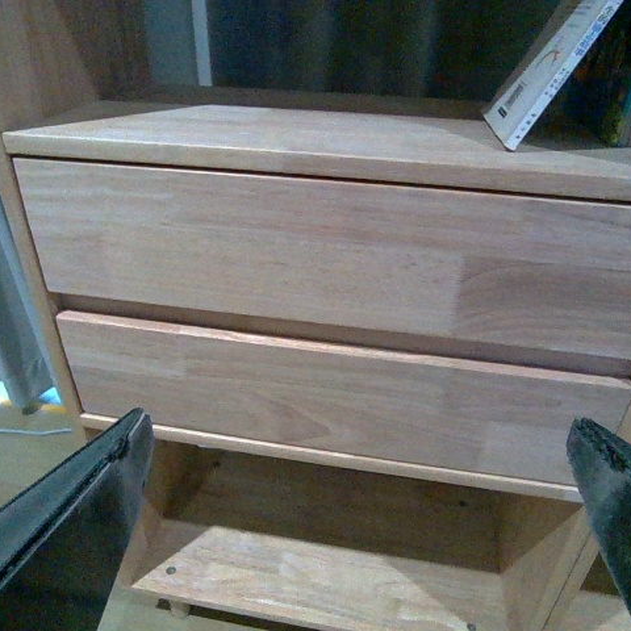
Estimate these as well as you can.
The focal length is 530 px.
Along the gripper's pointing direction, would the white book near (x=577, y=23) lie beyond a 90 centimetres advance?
no

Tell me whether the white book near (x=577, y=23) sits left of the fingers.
no

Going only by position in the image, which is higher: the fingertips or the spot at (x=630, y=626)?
the fingertips

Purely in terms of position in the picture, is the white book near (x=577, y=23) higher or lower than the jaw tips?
higher

